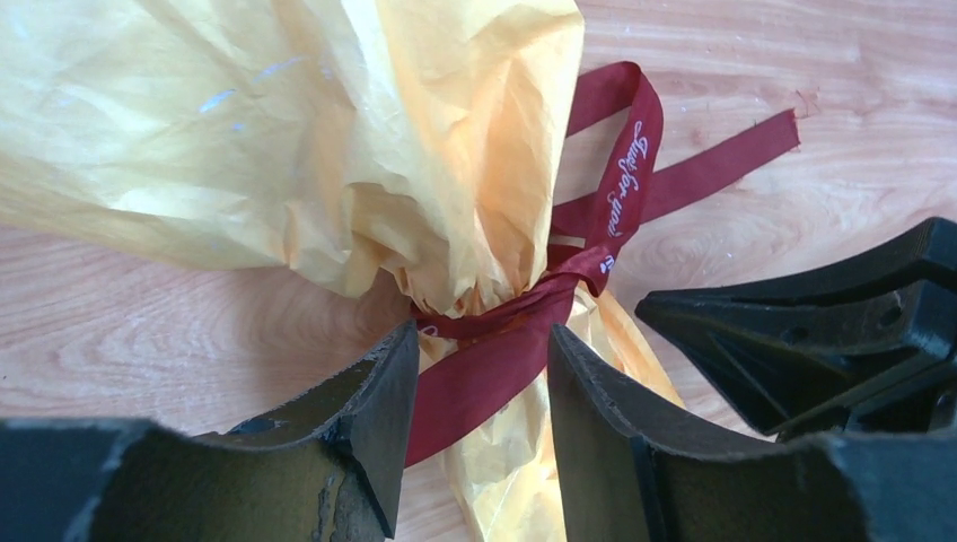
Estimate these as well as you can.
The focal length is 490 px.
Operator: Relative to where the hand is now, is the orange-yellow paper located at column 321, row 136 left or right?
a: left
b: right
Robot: a: left
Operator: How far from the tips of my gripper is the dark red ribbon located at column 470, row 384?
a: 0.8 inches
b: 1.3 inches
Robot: a: 0.8 inches
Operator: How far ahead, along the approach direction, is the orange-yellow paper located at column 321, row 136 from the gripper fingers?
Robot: 0.2 inches
